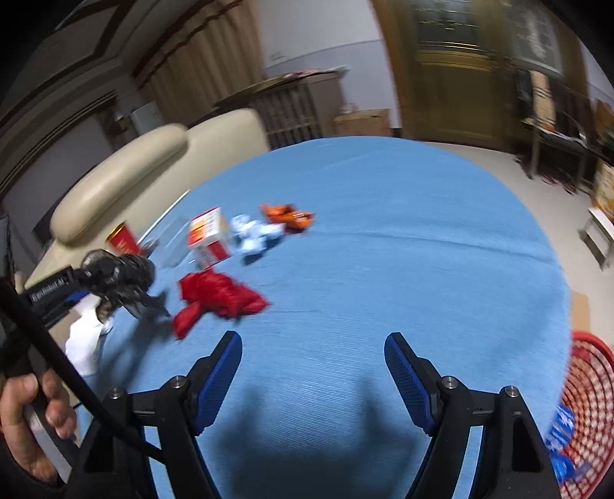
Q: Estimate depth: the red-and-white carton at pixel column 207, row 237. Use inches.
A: About 11.3 in.
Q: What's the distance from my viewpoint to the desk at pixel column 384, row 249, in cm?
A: Roughly 24.7 cm.
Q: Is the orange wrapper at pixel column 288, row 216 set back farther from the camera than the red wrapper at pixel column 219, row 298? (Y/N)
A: Y.
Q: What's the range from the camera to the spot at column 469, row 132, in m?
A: It's about 1.667 m away.
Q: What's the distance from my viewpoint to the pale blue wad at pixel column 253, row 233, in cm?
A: It's about 28.3 cm away.
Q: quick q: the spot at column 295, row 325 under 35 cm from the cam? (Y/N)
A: Y.
